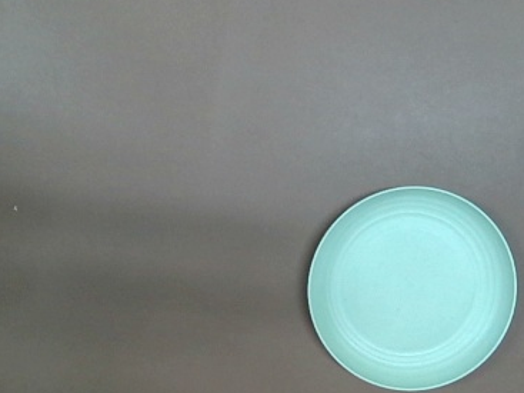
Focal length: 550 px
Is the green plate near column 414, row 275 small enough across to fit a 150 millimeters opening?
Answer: no
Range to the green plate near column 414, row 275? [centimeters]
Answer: approx. 60.8 centimeters
